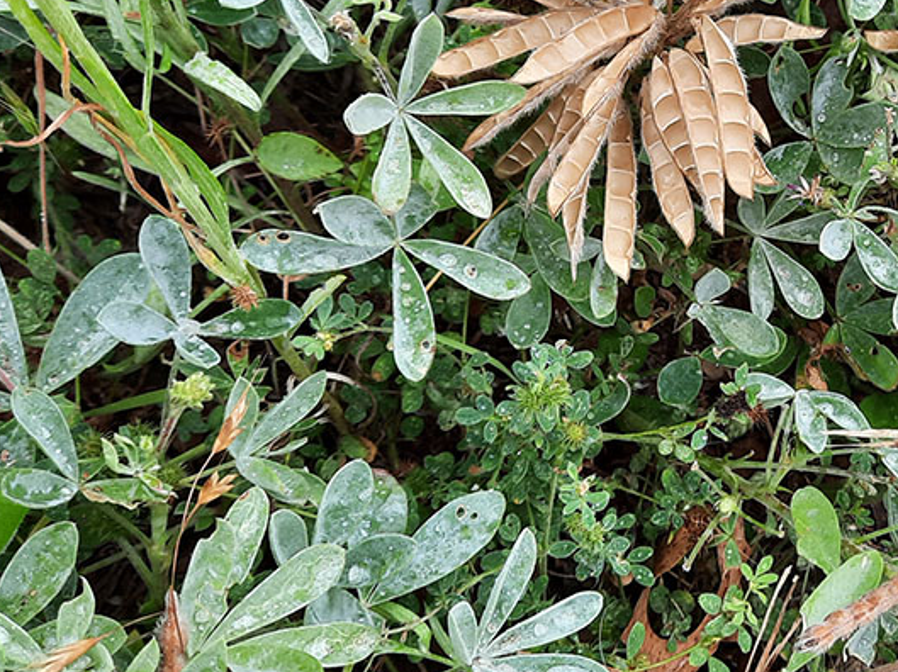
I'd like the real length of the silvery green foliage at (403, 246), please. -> approximately 0.071m
